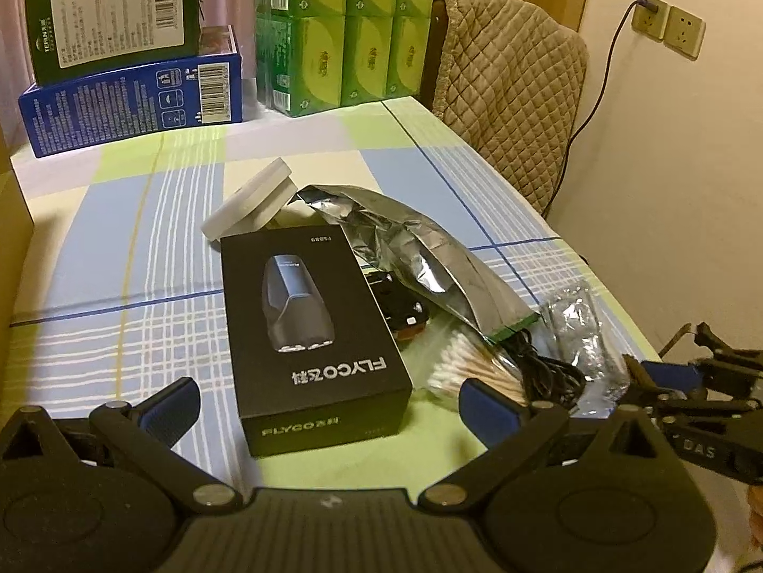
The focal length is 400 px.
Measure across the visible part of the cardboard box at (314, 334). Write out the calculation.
Physical size ≈ 7.8 cm
Opposite edges: (229, 348), (386, 324)
Apparent size = √((386 − 229)² + (348 − 324)²) = 159 px
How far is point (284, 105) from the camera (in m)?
0.461
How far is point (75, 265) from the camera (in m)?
0.267
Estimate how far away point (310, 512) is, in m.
0.056
